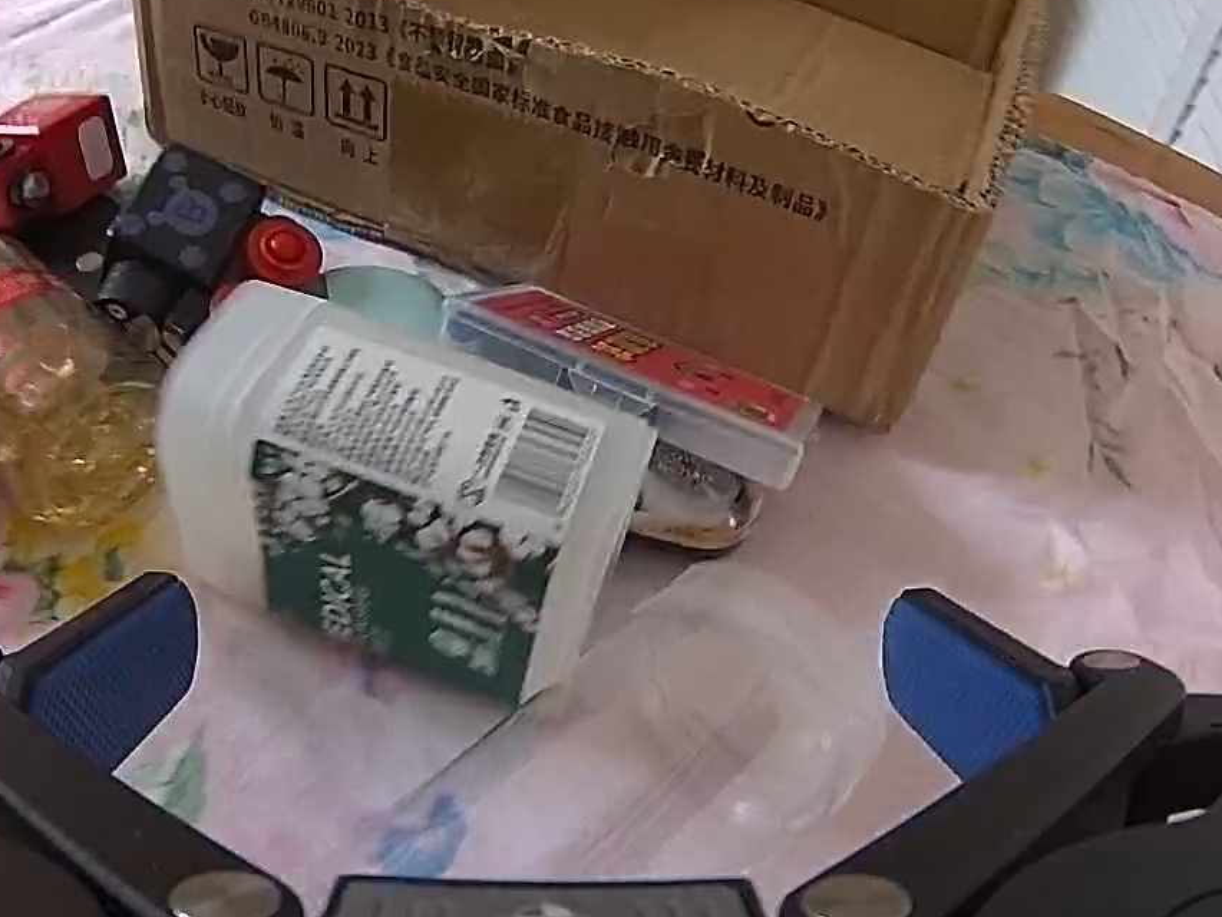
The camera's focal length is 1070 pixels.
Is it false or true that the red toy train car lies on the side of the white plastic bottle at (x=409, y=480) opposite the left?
false

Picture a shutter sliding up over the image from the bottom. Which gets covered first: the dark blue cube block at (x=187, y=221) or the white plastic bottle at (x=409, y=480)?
the white plastic bottle

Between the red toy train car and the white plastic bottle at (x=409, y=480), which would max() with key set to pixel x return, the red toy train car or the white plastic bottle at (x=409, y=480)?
the white plastic bottle

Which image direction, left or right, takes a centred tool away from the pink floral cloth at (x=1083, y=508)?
left

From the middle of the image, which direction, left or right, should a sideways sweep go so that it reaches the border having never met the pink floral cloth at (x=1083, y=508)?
left

